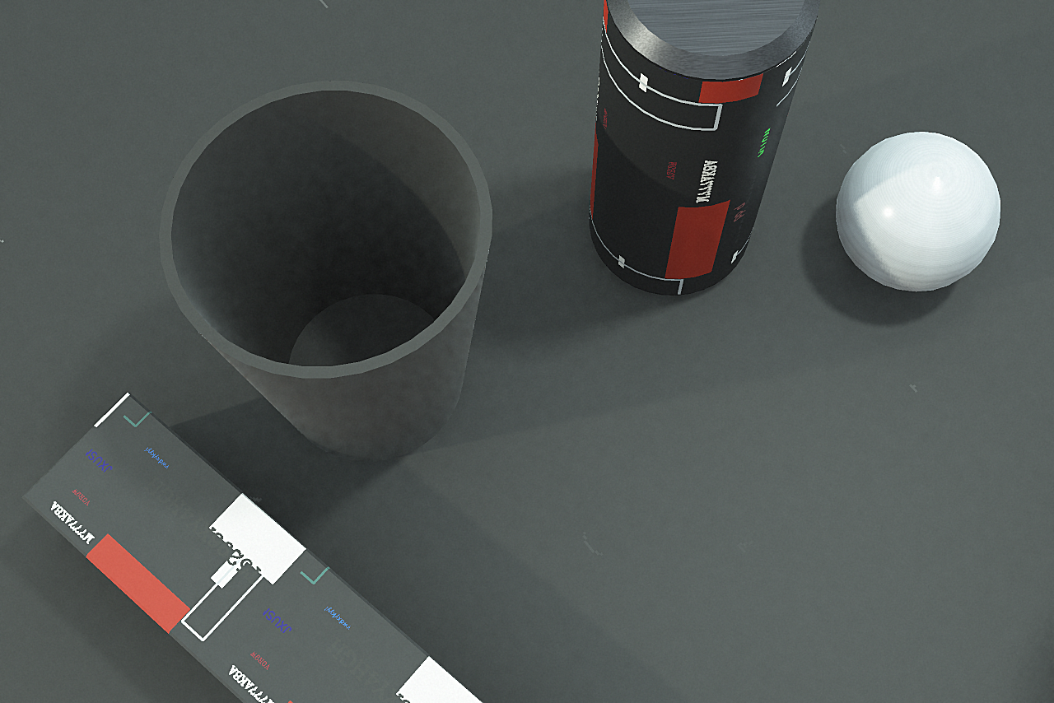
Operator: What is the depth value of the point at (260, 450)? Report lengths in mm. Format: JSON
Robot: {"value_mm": 443}
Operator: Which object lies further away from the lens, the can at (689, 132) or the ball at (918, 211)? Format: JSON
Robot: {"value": "ball"}
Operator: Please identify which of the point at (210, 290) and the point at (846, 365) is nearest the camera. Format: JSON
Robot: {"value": "point at (210, 290)"}
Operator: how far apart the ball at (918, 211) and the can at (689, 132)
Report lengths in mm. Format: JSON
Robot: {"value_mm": 95}
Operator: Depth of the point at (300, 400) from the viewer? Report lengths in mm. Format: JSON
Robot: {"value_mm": 366}
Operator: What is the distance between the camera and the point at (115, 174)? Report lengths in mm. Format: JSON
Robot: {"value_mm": 481}
